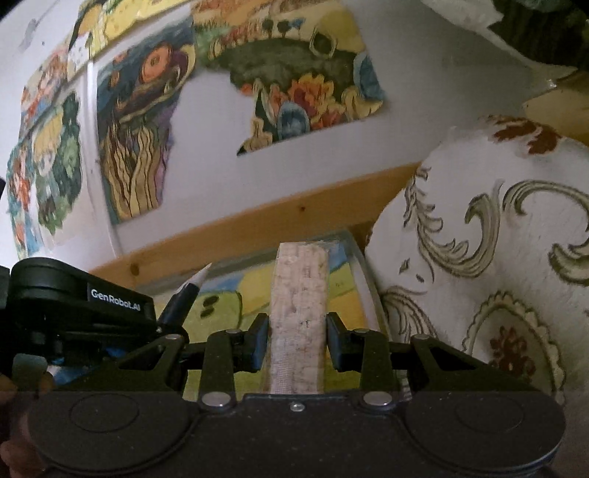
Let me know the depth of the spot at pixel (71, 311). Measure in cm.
about 8.6 centimetres
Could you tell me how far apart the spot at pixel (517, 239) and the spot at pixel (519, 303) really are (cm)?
about 3.4 centimetres
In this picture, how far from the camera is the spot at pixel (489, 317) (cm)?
about 11.8 centimetres
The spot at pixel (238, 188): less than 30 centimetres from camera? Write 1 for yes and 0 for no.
0
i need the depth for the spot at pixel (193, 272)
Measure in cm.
about 37.3 centimetres
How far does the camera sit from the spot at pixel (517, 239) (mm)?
about 108 millimetres
